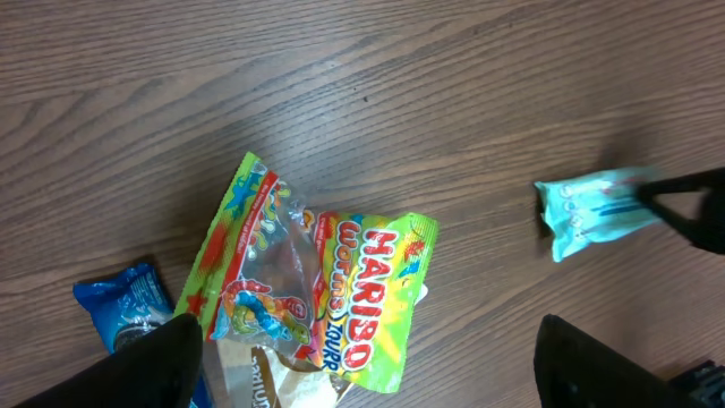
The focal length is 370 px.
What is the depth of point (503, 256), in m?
0.39
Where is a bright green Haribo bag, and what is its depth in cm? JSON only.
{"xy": [308, 298], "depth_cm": 26.7}
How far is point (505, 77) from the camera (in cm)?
36.6
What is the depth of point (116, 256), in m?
0.30
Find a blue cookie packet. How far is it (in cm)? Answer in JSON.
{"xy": [595, 213], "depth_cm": 39.0}
